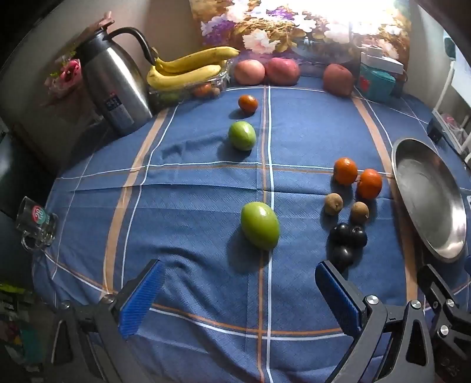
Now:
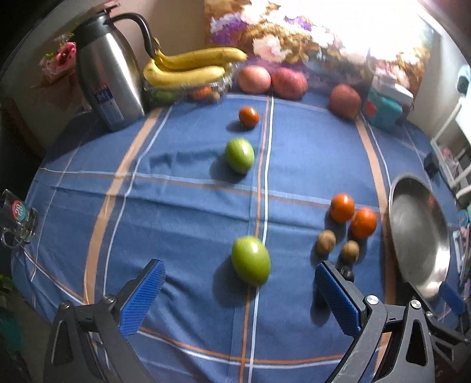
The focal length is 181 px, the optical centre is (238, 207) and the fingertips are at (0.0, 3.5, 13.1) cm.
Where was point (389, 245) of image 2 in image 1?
[400, 207]
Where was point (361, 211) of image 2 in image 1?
[365, 172]
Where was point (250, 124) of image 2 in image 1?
[250, 110]
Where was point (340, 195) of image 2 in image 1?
[342, 159]
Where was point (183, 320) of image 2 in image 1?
[198, 292]
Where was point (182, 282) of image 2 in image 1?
[196, 254]
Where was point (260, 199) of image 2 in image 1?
[265, 172]
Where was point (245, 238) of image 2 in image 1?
[253, 202]
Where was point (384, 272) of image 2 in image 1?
[399, 233]
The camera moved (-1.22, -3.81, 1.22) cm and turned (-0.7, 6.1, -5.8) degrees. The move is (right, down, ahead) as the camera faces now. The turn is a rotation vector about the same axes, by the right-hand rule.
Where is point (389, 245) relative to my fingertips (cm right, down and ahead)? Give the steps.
Match in image 1: (400, 207)
Lens distortion: too large to triangulate
Depth ≈ 19.8 cm
Right of the camera ≈ 22.9 cm
Down from the camera ≈ 5.7 cm
Offset = (right, down, depth) − fingertips = (22.9, 5.7, 19.8) − (0.0, 3.5, 13.1) = (22.9, 2.2, 6.7) cm
If I closed now, would that point be between the fingertips? no
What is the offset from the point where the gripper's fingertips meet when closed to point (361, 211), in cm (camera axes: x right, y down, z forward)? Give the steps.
Match in image 1: (365, 172)
Lens distortion: too large to triangulate
Depth ≈ 19.4 cm
Right of the camera ≈ 15.9 cm
Down from the camera ≈ 0.6 cm
Offset = (right, down, depth) − fingertips = (15.9, 0.6, 19.4) − (0.0, 3.5, 13.1) = (15.9, -2.9, 6.3) cm
If I closed now, would that point be between the fingertips? no
